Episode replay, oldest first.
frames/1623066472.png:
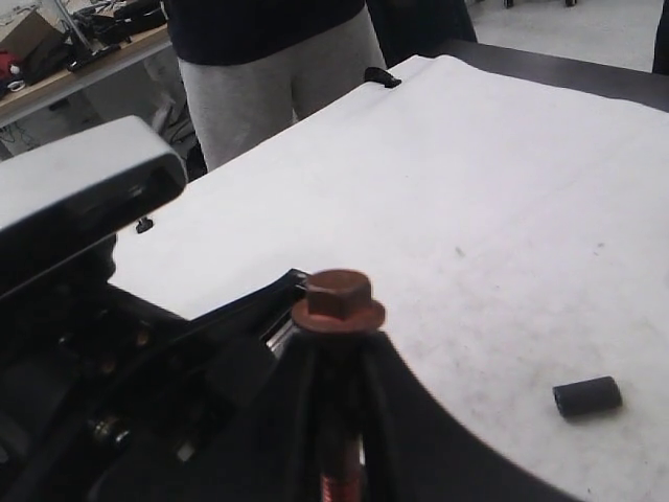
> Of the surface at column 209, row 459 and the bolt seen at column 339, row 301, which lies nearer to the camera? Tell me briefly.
I'd say the surface at column 209, row 459.
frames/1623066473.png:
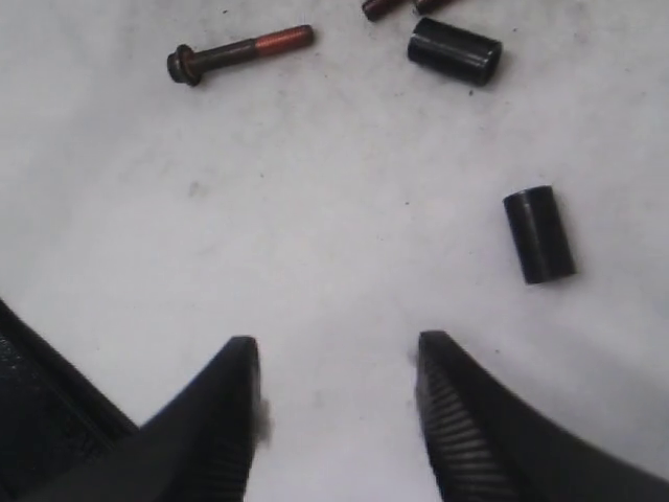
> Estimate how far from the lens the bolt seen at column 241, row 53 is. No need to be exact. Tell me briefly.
It's about 249 mm away.
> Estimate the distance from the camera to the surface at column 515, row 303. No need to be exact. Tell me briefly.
Roughly 203 mm.
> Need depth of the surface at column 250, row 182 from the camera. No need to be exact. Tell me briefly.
Around 250 mm.
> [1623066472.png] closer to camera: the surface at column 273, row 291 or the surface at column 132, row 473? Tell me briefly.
The surface at column 132, row 473 is closest.
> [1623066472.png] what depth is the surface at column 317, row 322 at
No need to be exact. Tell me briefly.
110 mm from the camera.
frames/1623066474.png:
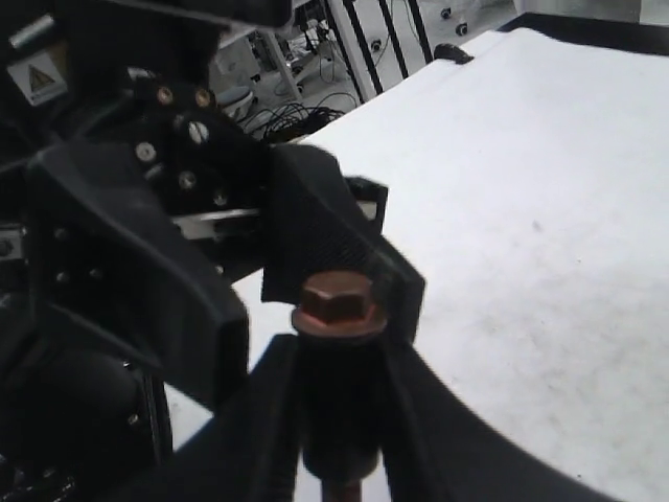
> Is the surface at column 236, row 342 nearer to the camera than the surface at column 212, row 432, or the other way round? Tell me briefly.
That's the surface at column 212, row 432.
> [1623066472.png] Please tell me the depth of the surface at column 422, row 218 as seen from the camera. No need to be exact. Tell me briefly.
Maybe 496 mm.
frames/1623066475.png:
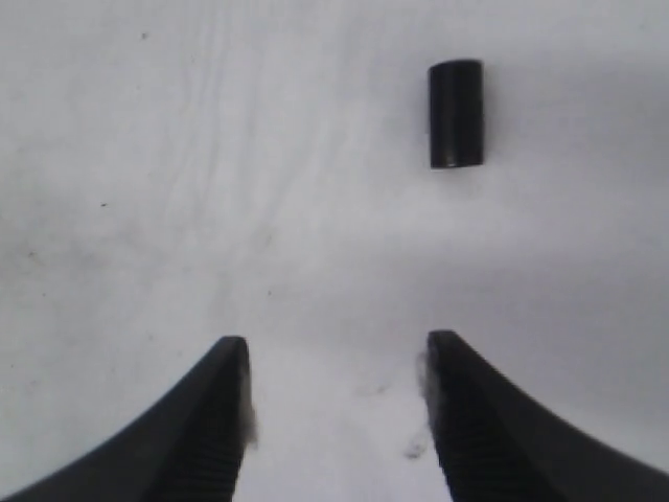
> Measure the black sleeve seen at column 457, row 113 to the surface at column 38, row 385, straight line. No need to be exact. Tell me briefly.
Best guess: 191 mm.
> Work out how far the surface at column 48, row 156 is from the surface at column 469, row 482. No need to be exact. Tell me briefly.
They're about 185 mm apart.
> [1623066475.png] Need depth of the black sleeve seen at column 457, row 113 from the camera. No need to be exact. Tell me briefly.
I'd say 171 mm.
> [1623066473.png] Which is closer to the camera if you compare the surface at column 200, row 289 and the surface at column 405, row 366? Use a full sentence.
The surface at column 405, row 366 is closer to the camera.
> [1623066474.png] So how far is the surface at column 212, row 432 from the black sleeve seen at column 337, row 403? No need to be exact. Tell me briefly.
Approximately 33 mm.
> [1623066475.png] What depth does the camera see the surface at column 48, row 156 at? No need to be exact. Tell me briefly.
About 197 mm from the camera.
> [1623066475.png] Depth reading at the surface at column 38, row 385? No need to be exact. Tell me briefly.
It's about 206 mm away.
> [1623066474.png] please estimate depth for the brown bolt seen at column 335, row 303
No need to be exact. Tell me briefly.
I'd say 105 mm.
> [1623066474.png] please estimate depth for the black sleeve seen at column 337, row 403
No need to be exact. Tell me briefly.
Roughly 104 mm.
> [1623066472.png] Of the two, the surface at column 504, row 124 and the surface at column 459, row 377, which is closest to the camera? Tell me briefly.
The surface at column 459, row 377 is closer.
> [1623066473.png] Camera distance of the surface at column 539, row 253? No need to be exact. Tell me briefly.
I'd estimate 189 mm.
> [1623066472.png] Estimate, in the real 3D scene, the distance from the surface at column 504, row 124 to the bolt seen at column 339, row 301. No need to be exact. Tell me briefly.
Somewhere around 522 mm.
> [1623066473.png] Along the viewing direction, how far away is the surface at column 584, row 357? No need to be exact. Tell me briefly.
193 mm from the camera.
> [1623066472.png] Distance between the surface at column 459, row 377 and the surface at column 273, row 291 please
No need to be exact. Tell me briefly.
Just about 201 mm.
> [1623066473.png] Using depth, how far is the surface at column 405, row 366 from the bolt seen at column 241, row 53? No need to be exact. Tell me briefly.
Straight line: 164 mm.
